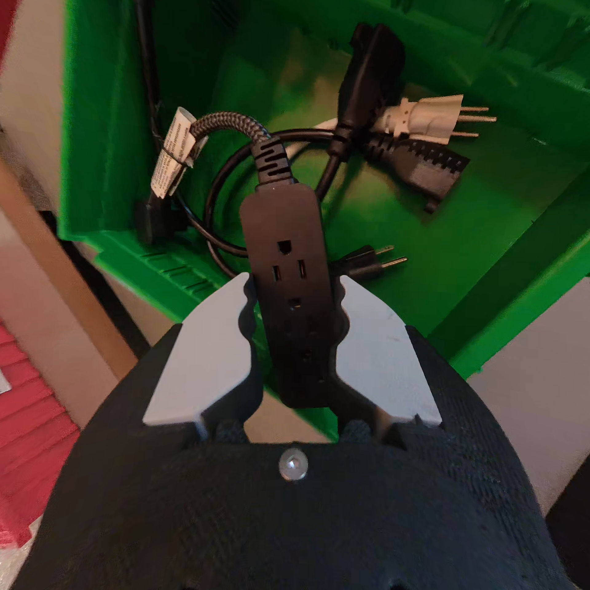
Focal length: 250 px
Operator: Now find how far the spot at (206, 1) is from the spot at (391, 194). (in m) Tell me briefly.
Robot: Looks like 0.184 meters.
Operator: what depth is the spot at (15, 473) at
(in m) Tell me briefly.
Robot: Close to 0.308 meters.
Operator: camera to the spot at (391, 194) distance pls
(in m) Answer in a sentence.
Robot: It's about 0.187 meters away.
Operator: Of the spot at (206, 1) and the spot at (141, 347), which lies nearer to the camera? Tell me briefly.
Robot: The spot at (206, 1).
Operator: Please report the distance between the lens and the spot at (256, 138). (in m) Tell me briefly.
Robot: Close to 0.120 meters.
Operator: How far does the camera sit from the spot at (443, 60)? (in m) Tell me briefly.
Robot: About 0.134 meters from the camera.
Operator: Please determine how far apart the spot at (141, 347) and the spot at (15, 473) are. (in m) Tell me briefly.
Robot: Roughly 0.206 meters in a straight line.
Operator: What's the z-distance of the spot at (466, 368) from the camera? (in m) Tell me briefly.
Robot: About 0.158 meters from the camera.
